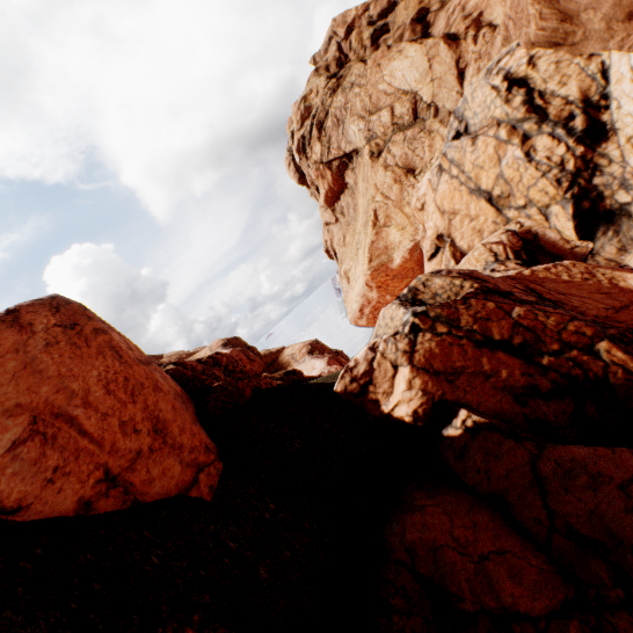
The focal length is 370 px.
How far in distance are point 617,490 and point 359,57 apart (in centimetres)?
3891

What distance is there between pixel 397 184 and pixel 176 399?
79.3 feet

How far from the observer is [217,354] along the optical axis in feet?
36.6

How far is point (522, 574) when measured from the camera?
520 centimetres

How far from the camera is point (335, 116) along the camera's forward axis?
32307 millimetres

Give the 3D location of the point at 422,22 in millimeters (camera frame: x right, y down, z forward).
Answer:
(8452, -23388, 29117)

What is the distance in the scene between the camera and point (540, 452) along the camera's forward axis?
645 centimetres

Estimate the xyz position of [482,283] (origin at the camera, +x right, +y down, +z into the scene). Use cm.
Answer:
(455, -91, 1014)

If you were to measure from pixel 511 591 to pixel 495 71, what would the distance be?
1865 centimetres

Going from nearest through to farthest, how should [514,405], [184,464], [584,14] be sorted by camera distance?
[184,464], [514,405], [584,14]

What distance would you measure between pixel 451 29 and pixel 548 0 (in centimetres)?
1591

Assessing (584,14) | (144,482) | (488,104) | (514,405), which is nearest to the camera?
(144,482)

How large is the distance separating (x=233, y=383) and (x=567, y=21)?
1736 cm

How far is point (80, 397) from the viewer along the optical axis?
6299 mm

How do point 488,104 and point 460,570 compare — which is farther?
point 488,104

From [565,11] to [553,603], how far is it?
18.1 meters

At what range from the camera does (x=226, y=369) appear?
10692mm

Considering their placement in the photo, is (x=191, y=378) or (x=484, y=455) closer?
(x=484, y=455)

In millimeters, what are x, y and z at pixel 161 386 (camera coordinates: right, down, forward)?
(-3166, 1428, 7619)

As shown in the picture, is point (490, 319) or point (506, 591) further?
point (490, 319)

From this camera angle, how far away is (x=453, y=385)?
27.2ft

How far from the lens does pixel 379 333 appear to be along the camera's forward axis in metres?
10.6

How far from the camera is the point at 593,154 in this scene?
13.1 metres
